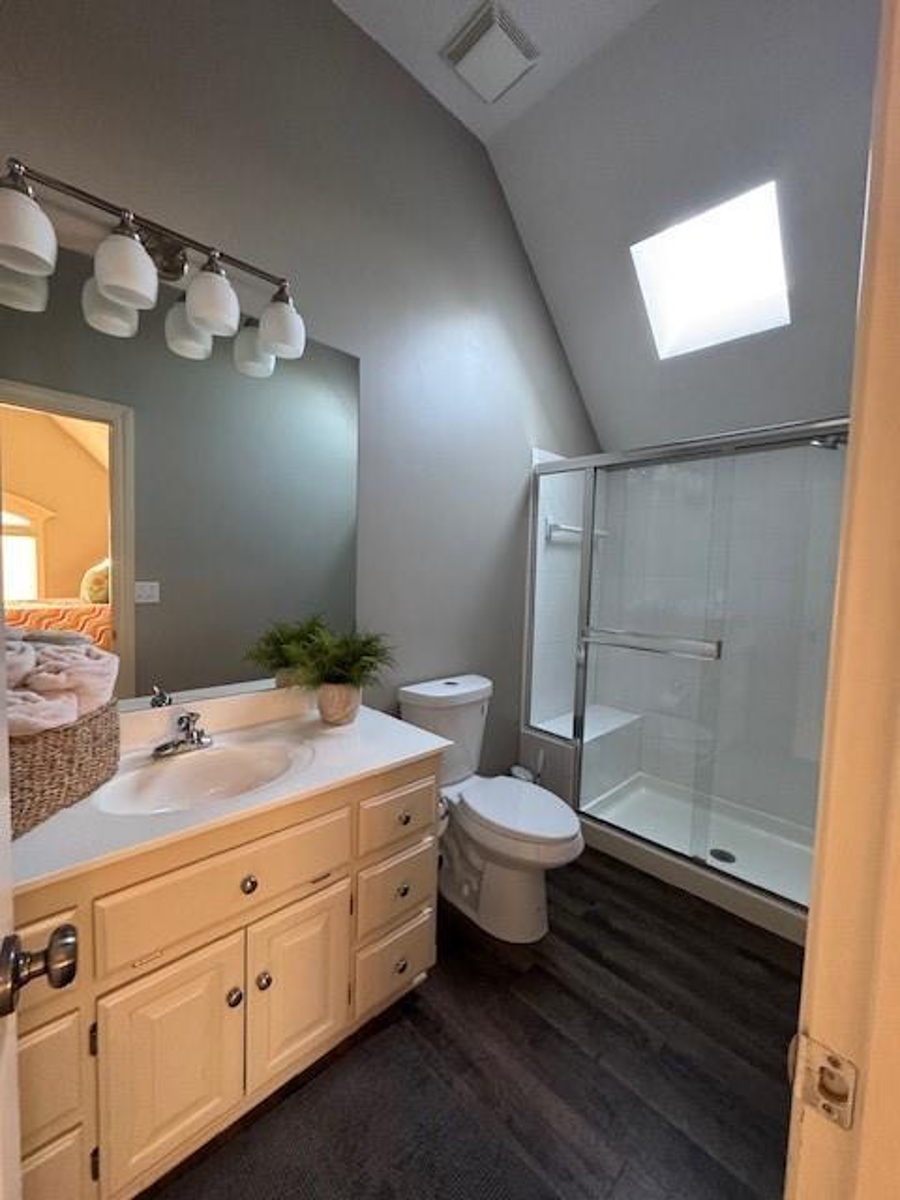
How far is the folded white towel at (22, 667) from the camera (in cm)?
99.5
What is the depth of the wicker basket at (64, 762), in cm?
102.1
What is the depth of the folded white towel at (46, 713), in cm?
97.1
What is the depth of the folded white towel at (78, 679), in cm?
107.5
